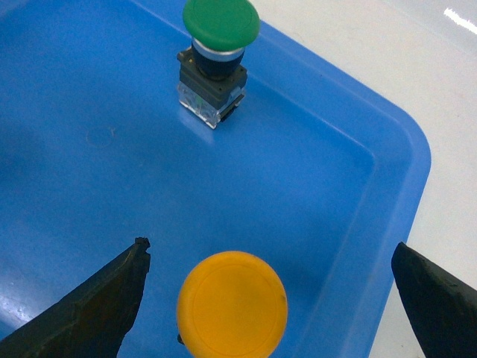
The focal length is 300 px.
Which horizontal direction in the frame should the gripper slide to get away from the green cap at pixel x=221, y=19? right
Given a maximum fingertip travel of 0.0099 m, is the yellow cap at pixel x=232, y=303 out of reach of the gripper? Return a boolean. true
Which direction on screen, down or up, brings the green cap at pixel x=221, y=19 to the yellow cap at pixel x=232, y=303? down
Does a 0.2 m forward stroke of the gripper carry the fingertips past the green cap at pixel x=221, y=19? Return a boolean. true
